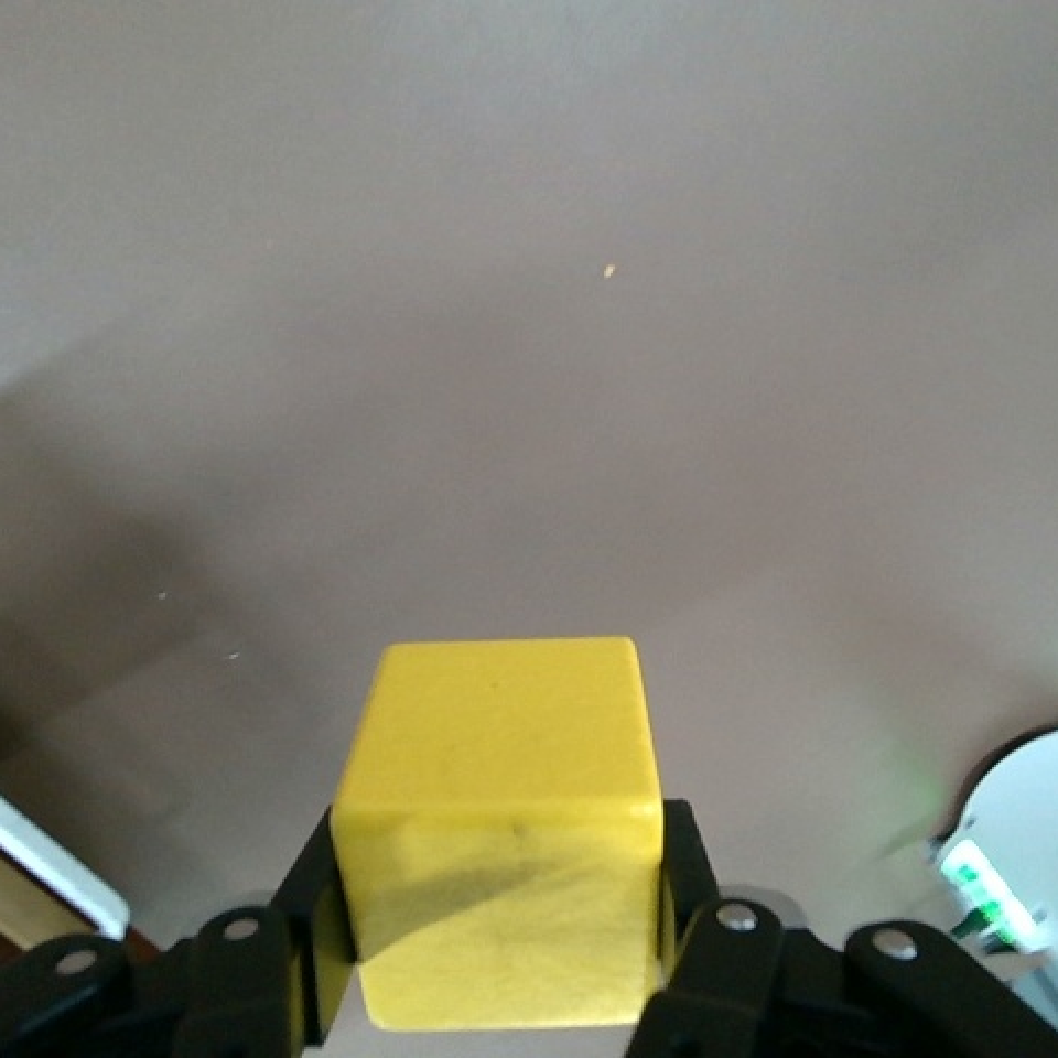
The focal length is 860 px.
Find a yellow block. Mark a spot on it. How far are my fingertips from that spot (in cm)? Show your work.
Where the fingertips would meet: at (508, 843), depth: about 16.4 cm
Yellow block: at (499, 803), depth: about 12.5 cm
Ahead = object depth - fingertip depth = 12.5 - 16.4 = -3.9 cm
Right of the fingertips: about 0.1 cm
Down from the fingertips: about -2.0 cm
Distance = sqrt(ahead^2 + right^2 + down^2) = sqrt((-3.9)^2 + 0.1^2 + (-2.0)^2) = 4.4 cm
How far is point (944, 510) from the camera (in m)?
0.535
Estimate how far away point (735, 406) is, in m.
0.489
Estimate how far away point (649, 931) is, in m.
0.132
